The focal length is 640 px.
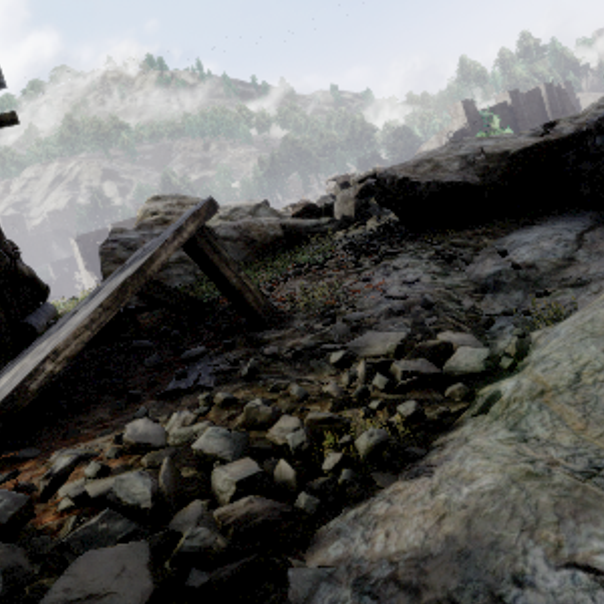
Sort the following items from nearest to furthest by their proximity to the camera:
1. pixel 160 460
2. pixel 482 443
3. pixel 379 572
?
pixel 379 572 < pixel 482 443 < pixel 160 460

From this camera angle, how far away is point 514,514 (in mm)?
1676

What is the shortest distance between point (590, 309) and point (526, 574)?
6.49ft

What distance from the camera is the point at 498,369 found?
2.97 metres

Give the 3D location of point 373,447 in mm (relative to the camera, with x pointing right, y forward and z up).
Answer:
(231, 2156, -458)

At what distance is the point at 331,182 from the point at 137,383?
103ft

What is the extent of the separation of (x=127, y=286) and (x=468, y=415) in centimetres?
185

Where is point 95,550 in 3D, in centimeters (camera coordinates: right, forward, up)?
(-54, 178, -64)

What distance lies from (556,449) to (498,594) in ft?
2.16

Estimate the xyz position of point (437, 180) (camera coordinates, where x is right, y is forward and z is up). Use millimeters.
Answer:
(1318, 6149, 1208)

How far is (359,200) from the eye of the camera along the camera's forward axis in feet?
34.2

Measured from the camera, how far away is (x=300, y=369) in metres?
3.32

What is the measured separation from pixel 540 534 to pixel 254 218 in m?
7.37

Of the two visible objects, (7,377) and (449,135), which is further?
(449,135)

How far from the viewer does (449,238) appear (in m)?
5.64

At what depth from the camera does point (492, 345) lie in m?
3.47

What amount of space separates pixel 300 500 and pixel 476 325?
6.88 ft

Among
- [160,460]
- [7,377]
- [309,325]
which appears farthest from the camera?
[309,325]

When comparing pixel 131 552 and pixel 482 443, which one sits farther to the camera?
pixel 482 443

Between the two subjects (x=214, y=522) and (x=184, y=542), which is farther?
(x=214, y=522)

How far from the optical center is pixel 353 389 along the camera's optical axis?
2992 millimetres

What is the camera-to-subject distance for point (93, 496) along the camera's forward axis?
2.23 m

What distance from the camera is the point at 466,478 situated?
1952 millimetres
